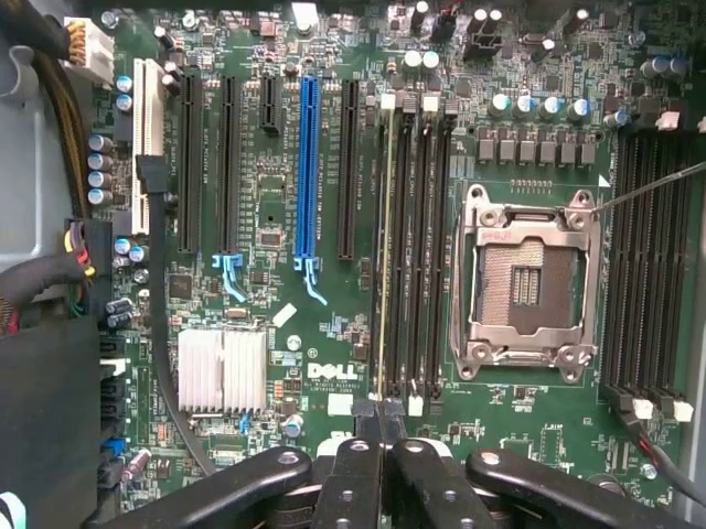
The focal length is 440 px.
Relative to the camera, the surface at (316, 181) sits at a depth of 22 cm.
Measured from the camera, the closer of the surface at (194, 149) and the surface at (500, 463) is the surface at (500, 463).
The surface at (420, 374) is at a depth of 23 cm.
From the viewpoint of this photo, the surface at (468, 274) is 23 cm away.
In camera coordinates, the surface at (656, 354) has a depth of 23 cm.
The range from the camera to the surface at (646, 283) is 23 cm.
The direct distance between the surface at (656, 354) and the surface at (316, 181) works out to 20 cm.
